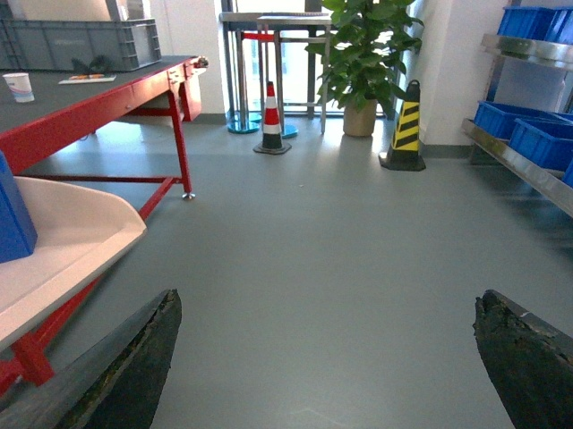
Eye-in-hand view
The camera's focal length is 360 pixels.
The side of the gripper that the tray near x=63, y=249 is on is the left.
The depth of the tray near x=63, y=249 is 29 centimetres.
